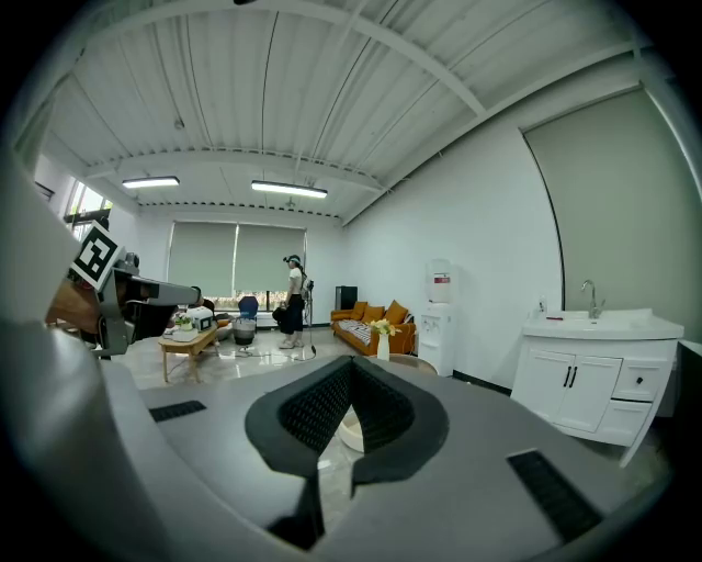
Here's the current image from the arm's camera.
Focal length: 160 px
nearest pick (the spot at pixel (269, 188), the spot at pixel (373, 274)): The spot at pixel (269, 188).
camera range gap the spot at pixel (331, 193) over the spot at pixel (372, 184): 0.56 m.
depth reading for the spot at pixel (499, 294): 1.22 m.
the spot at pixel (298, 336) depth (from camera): 2.67 m.
